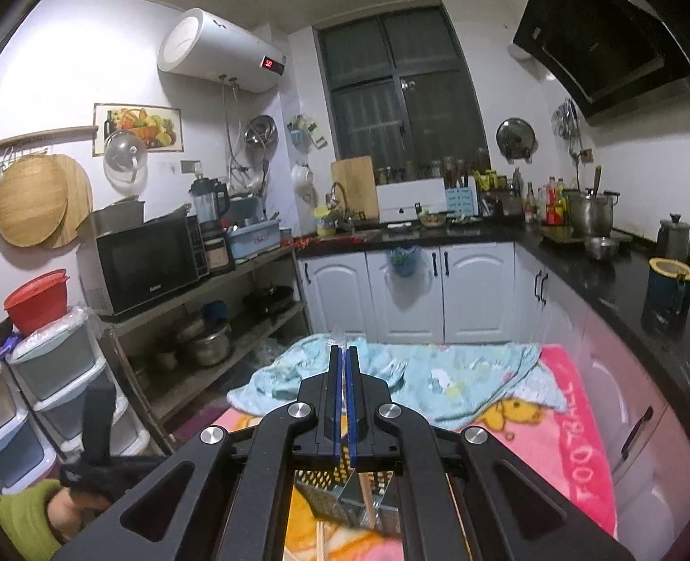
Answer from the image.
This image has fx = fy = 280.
- the spot at x=340, y=50 z distance from camera (m): 1.79
- point-to-point distance the spot at x=298, y=248–the spot at x=248, y=228 (m): 0.38
- the spot at x=298, y=248 z-depth (m): 1.65
- the spot at x=558, y=400 depth estimate (m): 0.40
- depth of the spot at x=370, y=293 (m): 1.59
- dist the spot at x=392, y=457 to the spot at x=340, y=50 (m): 2.67
- the spot at x=248, y=228 range from camera (m): 1.35
